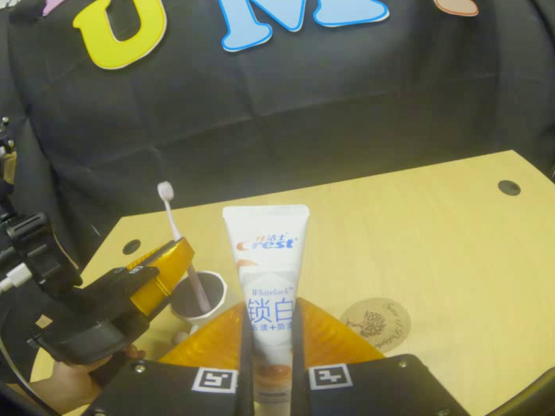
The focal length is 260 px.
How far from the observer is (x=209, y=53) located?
46.0 cm

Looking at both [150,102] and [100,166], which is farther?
[100,166]

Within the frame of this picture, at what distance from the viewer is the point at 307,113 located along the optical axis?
20.43 inches

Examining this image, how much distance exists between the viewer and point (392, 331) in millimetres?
264

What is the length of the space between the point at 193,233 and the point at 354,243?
339 mm

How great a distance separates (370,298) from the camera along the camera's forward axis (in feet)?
1.027

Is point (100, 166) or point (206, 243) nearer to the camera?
point (206, 243)

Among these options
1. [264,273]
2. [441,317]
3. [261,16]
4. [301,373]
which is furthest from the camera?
[261,16]

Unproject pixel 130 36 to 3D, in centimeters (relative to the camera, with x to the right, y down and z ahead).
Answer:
(-37.7, -49.4, 42.4)

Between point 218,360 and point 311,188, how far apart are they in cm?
51.8

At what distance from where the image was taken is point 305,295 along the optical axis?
350 millimetres

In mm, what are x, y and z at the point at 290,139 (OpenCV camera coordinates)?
(31, -180, 568)

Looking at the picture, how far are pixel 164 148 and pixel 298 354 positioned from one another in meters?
0.669

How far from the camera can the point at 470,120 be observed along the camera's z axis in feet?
1.447

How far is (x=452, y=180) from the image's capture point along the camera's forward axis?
1.481 feet

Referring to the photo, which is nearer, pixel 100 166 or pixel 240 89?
pixel 240 89

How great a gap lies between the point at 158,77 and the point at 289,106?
341mm

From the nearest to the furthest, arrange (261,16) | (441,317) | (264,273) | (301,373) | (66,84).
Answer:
1. (301,373)
2. (264,273)
3. (441,317)
4. (261,16)
5. (66,84)

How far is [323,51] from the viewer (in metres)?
0.418

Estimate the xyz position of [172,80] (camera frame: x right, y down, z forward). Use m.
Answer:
(-0.255, -0.348, 0.506)

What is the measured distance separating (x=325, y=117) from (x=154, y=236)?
0.505 metres

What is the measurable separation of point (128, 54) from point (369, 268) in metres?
0.767

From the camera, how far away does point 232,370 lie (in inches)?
2.81
